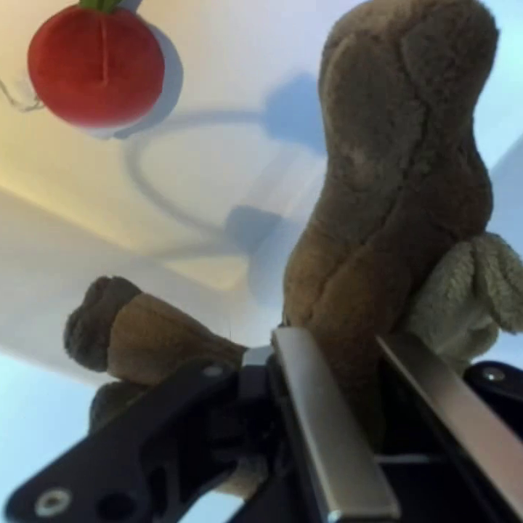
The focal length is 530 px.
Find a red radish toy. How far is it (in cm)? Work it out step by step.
Position in the image: (95, 51)
Opposite edges: (28, 64), (164, 64)
Size in the image = 164 - 28 = 136 px
Physical size ≈ 7.9 cm
Depth = focal length * physical size / size in the image = 530 * 7.9 / 136 = 30.8 cm
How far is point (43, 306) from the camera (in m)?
0.346
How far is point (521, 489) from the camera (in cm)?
7.7
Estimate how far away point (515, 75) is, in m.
0.266
